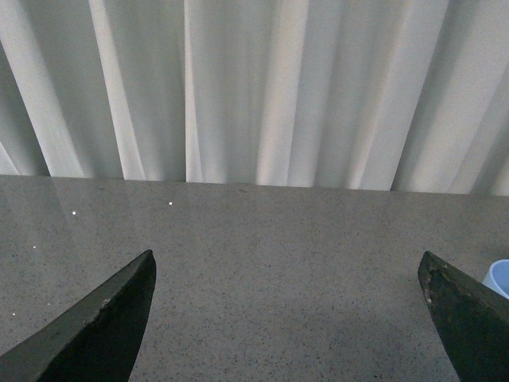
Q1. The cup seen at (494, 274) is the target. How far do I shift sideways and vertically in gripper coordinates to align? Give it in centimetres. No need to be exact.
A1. right by 25 centimeters / down by 17 centimeters

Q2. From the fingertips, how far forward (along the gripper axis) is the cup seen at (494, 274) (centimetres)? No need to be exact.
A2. 17 centimeters

